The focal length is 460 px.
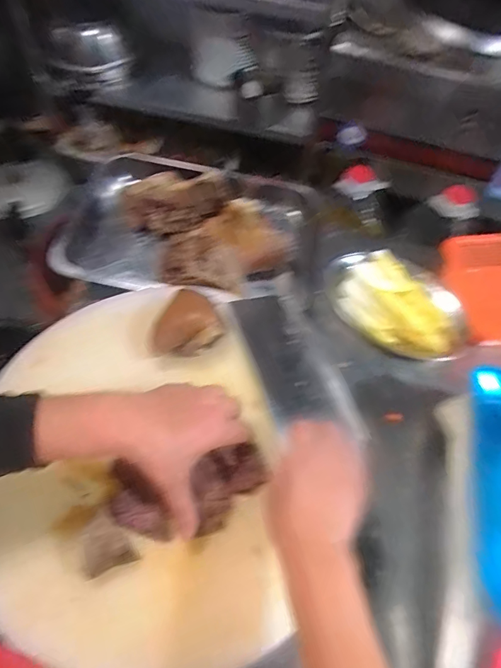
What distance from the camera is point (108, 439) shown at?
1.127ft

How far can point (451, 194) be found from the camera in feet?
4.268

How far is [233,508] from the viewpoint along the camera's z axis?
433 millimetres

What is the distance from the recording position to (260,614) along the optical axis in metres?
0.393

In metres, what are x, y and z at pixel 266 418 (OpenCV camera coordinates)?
(0.017, 0.087, 0.485)

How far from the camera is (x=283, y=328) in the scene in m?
0.546

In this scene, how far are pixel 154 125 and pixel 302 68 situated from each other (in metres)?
0.586

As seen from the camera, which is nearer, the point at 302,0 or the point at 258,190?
the point at 258,190

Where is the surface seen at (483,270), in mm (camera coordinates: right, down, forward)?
(366, -101, 704)

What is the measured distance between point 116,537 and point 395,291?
47.0cm

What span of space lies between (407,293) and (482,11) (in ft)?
3.845

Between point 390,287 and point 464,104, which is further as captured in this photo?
point 464,104

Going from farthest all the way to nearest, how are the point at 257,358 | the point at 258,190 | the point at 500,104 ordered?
1. the point at 500,104
2. the point at 258,190
3. the point at 257,358

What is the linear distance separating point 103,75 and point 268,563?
1606mm

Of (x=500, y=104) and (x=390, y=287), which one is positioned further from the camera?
(x=500, y=104)

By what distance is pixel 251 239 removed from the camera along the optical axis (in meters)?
0.663

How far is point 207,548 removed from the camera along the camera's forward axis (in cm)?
41.8

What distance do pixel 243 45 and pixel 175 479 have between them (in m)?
1.415

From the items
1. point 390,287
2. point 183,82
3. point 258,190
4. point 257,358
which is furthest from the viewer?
point 183,82

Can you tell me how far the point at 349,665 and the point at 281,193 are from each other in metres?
0.624

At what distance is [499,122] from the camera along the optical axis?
47.82 inches

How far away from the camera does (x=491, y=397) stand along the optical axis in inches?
19.31

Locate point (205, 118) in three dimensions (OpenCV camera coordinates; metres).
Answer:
(-0.164, -0.780, 1.600)
